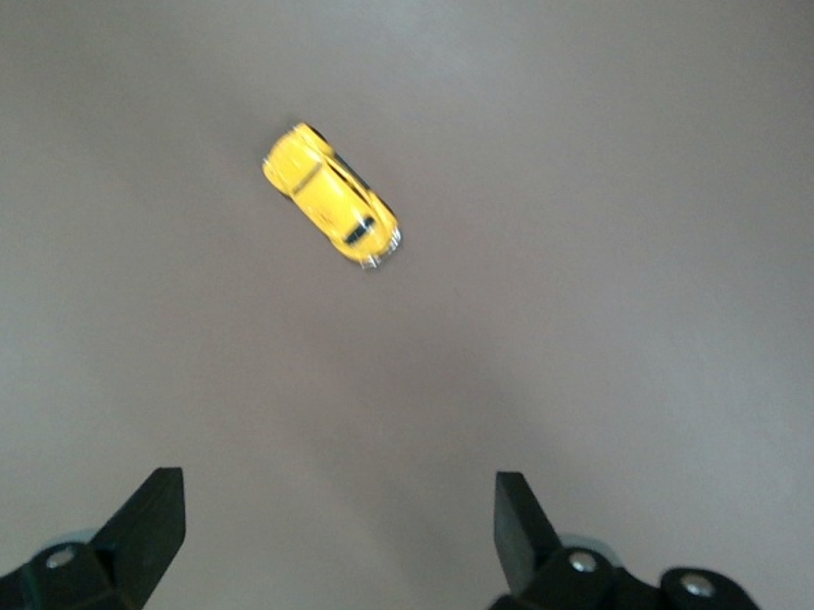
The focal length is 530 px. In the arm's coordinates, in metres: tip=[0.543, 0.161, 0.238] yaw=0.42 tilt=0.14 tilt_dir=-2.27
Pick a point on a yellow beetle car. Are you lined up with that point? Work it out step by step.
Yellow beetle car: at (300, 166)
Where the gripper would land: (401, 312)
Error right in the image ~ -0.064 m
Error up in the image ~ 0.106 m
Image right, in the arm's axes = (cos(yaw), sin(yaw)) = (cos(0.42), sin(0.42)) = (0.913, 0.408)
Image up, in the arm's axes = (-sin(yaw), cos(yaw)) = (-0.408, 0.913)
Move = error right * image right + error up * image up = -0.064 * (0.913, 0.408) + 0.106 * (-0.408, 0.913) = (-0.102, 0.071) m
Goal = tip + move = (0.543, 0.161) + (-0.102, 0.071) = (0.441, 0.232) m
Distance to move = sqrt((-0.102)**2 + 0.071**2) = 0.124 m
Lined up (within 0.02 m)? 0.124 >= 0.02, so no
